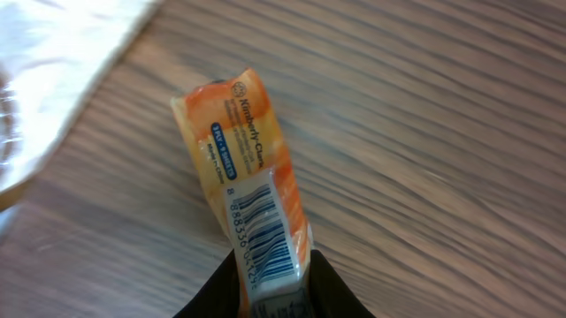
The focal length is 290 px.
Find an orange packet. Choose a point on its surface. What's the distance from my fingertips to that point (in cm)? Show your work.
Where the fingertips would meet: at (279, 263), depth ≈ 9.5 cm
Orange packet: at (225, 115), depth ≈ 7.7 cm
Forward = object depth − fingertip depth = 7.7 − 9.5 = -1.8 cm
Right of the fingertips ≈ -1.5 cm
Down from the fingertips ≈ -4.6 cm
Straight-line distance = √(forward² + right² + down²) = √((-1.8)² + (-1.5)² + (-4.6)²) = 5.2 cm
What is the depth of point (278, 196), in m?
0.076
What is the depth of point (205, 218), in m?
0.125
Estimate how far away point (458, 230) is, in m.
0.138
